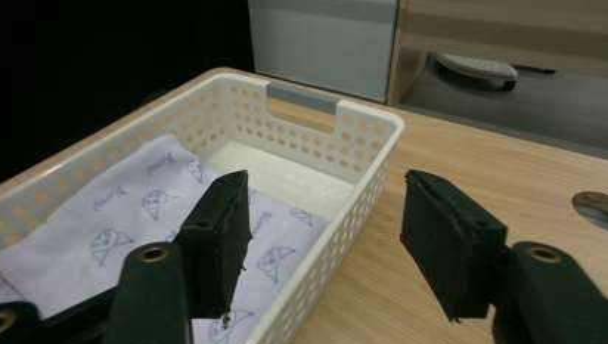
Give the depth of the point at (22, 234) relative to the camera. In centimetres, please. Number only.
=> 23.0
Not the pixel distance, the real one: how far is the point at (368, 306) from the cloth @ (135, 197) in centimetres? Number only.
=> 21.4
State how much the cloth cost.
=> Can't tell from the photo
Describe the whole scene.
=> A white plastic basket with perforated sides sits on a light wood-grain surface, holding a pale cloth printed with blue cartoon animals. Two black gripper fingers reach in from the bottom of the view, one over the basket and one over the table. Behind the table are a grey panel and a dark floor.
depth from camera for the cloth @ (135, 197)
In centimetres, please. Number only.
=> 27.9
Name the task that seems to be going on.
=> Apparently picking up or placing a cloth
